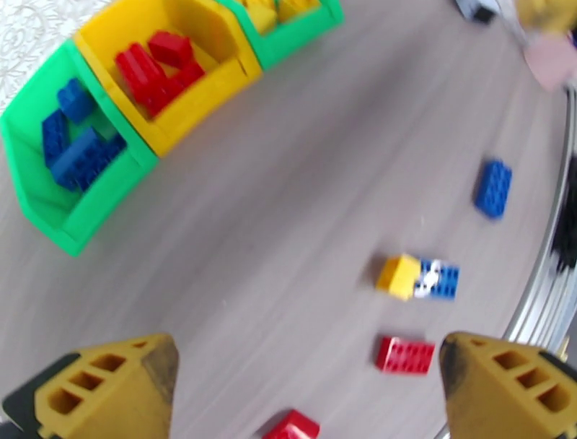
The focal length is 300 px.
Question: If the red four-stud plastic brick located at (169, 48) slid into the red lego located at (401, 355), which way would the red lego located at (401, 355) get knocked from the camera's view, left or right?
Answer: Right.

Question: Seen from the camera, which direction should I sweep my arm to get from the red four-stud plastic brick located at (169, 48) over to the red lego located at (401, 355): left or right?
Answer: Right.

